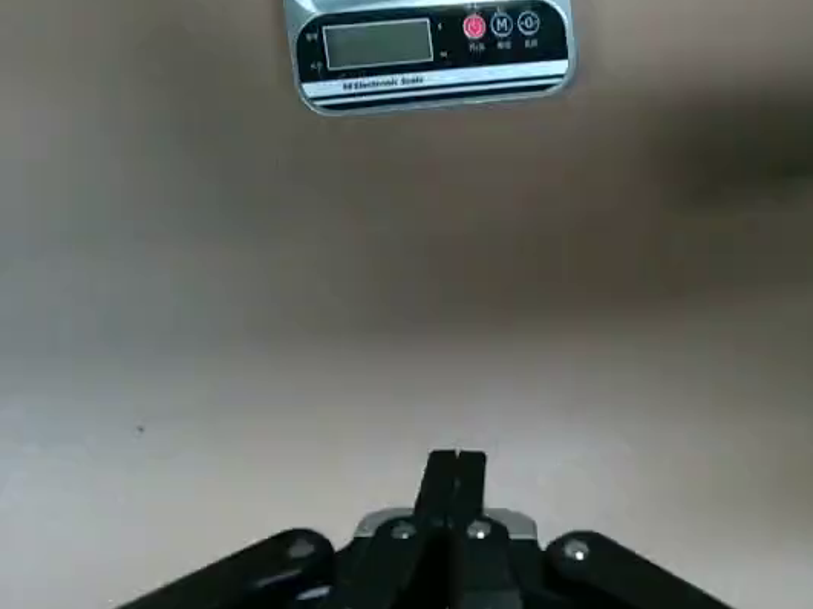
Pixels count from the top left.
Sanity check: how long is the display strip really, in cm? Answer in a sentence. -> I make the display strip about 5.4 centimetres.
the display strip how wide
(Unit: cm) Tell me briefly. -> Around 2.3 centimetres, I'd say.
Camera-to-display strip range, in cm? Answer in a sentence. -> I'd estimate 30.4 centimetres.
